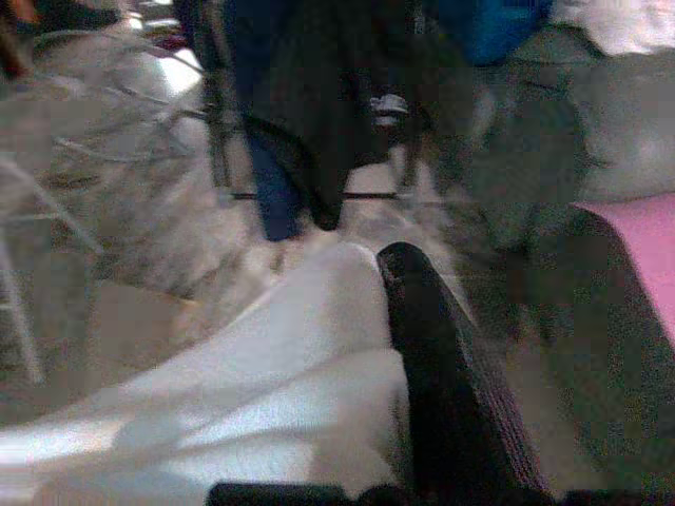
Camera-to-spot at (633, 22) range? Round it. Answer: 67 cm
How far into the scene is the spot at (399, 193), counting from the camera? Round it. Answer: 122 cm
Is the spot at (476, 285) out past 200 cm from the camera? (yes/no) Answer: No
Estimate the true distance between the spot at (238, 291) and the spot at (495, 215). Round it. Answer: 67 cm
Work out how far the spot at (495, 215) is from the camera's viewpoint. Round it. Answer: 107 cm
What's the as-the-crow-flies distance from the spot at (142, 249) to the spot at (476, 285)? Round it. Answer: 89 cm
